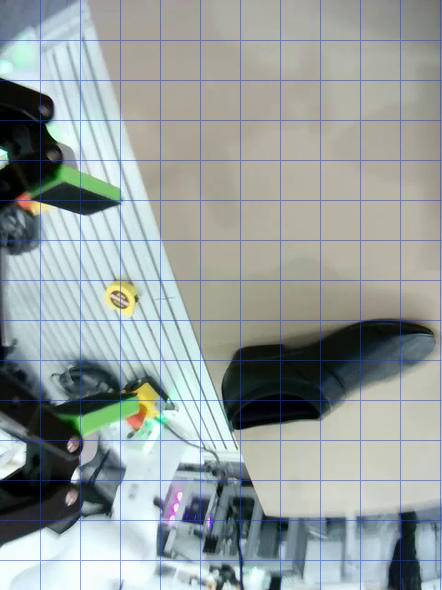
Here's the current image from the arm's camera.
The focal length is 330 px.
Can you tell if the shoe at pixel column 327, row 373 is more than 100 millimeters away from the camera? yes
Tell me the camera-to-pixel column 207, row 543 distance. Depth: 2150 millimeters.
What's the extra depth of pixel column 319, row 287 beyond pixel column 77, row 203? 234 millimeters farther.
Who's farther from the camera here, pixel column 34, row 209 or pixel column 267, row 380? It's pixel column 34, row 209.
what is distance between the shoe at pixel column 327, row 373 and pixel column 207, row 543 Looks like 2616 millimeters.
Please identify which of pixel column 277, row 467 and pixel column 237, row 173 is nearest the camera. That would be pixel column 237, row 173.
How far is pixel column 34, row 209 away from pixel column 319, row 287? Just about 451 millimeters.
